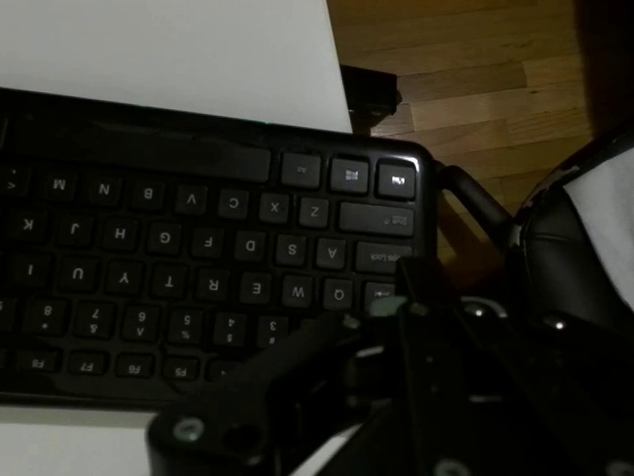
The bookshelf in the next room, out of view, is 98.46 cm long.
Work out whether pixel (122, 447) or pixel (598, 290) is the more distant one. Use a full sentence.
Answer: From the camera's viewpoint, the farther of pixel (122, 447) and pixel (598, 290) is pixel (598, 290).
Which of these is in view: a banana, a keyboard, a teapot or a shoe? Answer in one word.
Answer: Keyboard
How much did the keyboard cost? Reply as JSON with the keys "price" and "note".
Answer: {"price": null, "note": "The photo can't show what the keyboard cost."}
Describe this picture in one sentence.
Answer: A black keyboard lies upside down to the camera on a white table, with a wooden floor and part of a black chair to the right and dark gripper parts in the foreground.
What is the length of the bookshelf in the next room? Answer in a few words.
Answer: 98.46 cm
